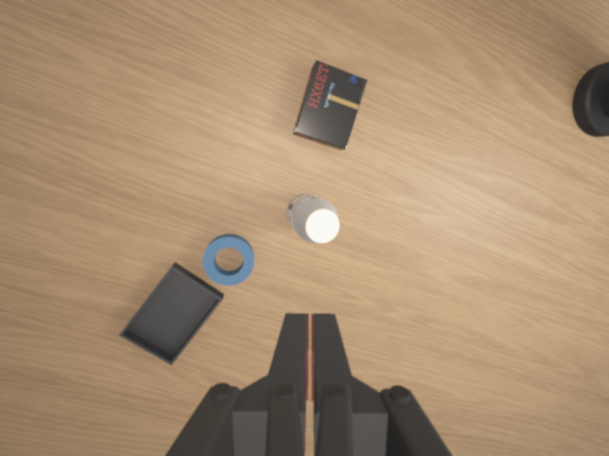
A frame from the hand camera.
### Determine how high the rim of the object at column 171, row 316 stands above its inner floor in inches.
0.5 inches

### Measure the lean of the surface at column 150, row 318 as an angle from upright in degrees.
90 deg

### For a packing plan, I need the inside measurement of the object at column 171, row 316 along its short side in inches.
2.4 inches

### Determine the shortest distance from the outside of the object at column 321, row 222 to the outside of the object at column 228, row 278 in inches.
2.0 inches

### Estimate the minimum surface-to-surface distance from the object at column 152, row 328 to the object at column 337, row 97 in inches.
7.6 inches

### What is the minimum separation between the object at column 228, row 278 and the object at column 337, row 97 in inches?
5.1 inches

